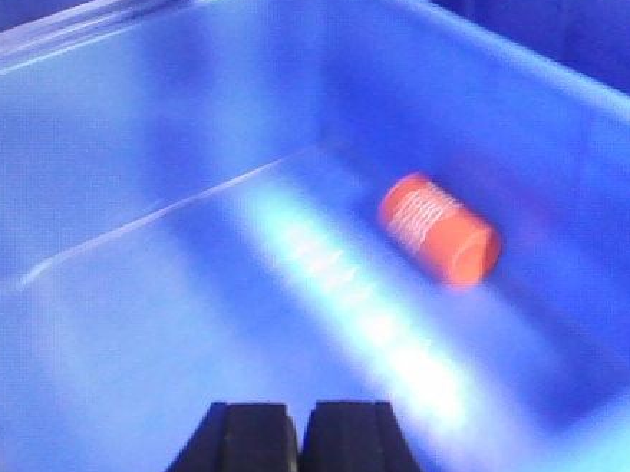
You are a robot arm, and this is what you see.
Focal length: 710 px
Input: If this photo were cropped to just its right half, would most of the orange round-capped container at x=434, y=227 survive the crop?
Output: yes
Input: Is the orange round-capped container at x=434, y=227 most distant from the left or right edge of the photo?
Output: left
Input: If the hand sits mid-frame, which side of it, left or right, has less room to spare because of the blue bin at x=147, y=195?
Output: left
